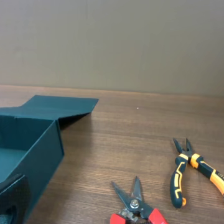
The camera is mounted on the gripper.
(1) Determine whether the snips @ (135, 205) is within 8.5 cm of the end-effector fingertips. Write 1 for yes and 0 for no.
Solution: 0
